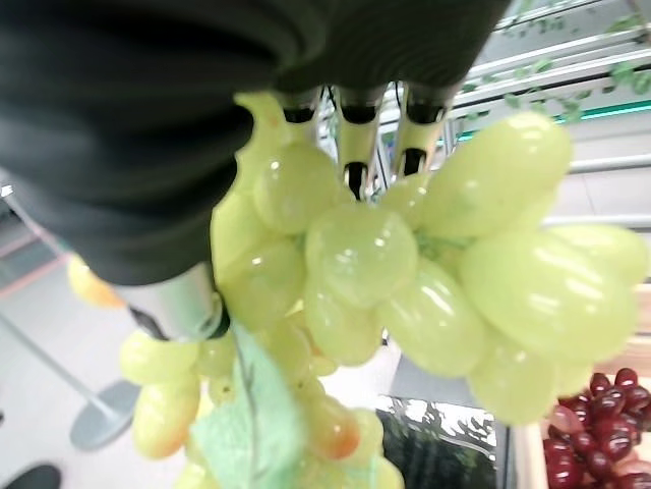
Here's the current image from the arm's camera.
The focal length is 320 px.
**Is pixel (351,428) further away from the camera than pixel (396,339)? (Y/N)**
Y

**Could you estimate how far pixel (370,87) is from the camera? Reply in plain English.**
Relative to the camera, pixel (370,87) sits at a depth of 90 millimeters.

**Work out how far pixel (435,43) is from the camera's viewpoint. Reply in plain English.**
The depth of pixel (435,43) is 72 millimeters.

**Pixel (523,265) is how far from pixel (514,365)? Reply in plain English.**
The actual distance between pixel (514,365) and pixel (523,265) is close to 27 millimeters.

**Depth reading at pixel (514,365)? Reply in plain English.**
In camera coordinates, pixel (514,365) has a depth of 86 millimeters.

